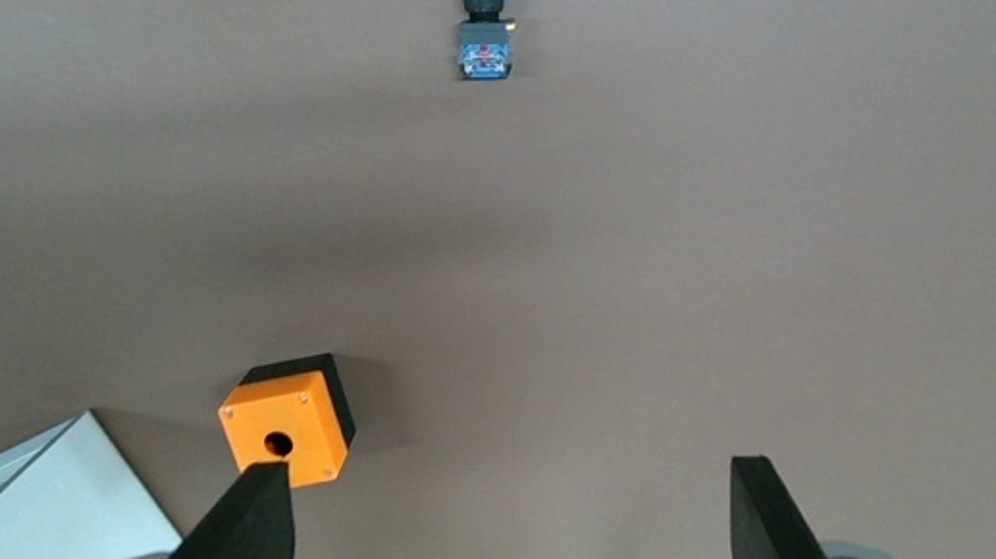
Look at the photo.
[request] Point to the orange box.
[reply] (289, 425)
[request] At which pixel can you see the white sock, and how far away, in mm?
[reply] No white sock in view, so I can't say.
